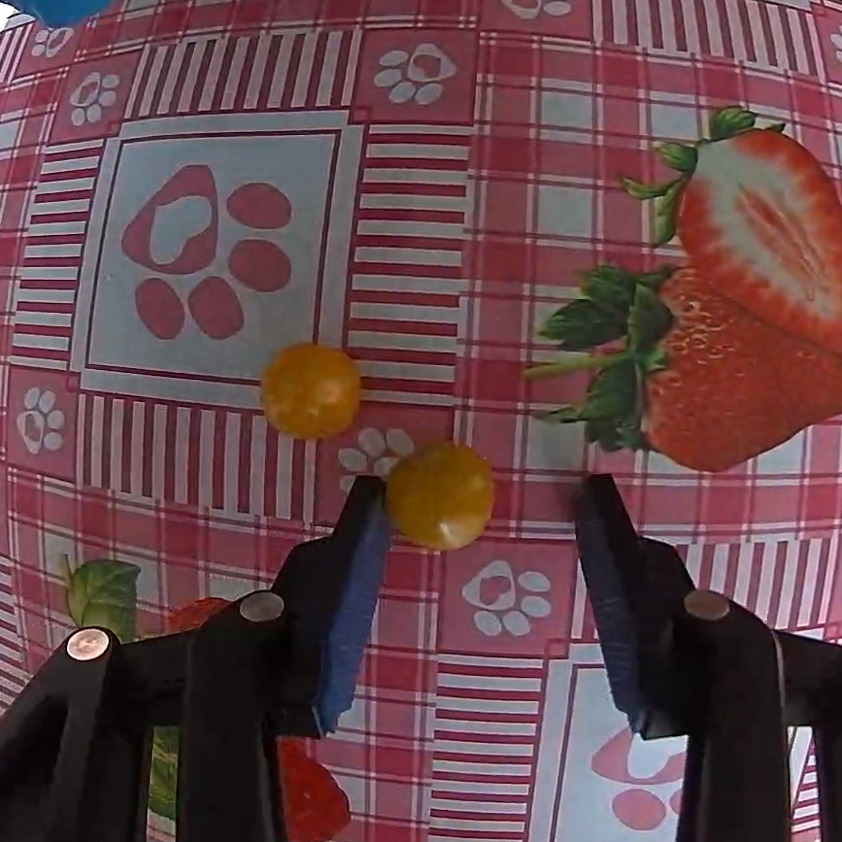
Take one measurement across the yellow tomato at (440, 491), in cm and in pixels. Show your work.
Actual span ≈ 2.1 cm
Edges: (440, 443), (440, 549)
Span in the image = 549 − 443 = 106 px
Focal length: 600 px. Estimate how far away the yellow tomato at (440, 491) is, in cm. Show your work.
Distance from the camera = focal length × actual span ÷ span in the image = 600 × 2.1 ÷ 106 = 11.9 cm
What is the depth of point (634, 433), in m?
0.129
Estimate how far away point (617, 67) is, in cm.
13.8
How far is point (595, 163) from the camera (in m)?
0.135
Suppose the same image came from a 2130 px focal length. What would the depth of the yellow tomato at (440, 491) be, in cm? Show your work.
Distance from the camera = focal length × actual span ÷ span in the image = 2130 × 2.1 ÷ 106 = 42.2 cm
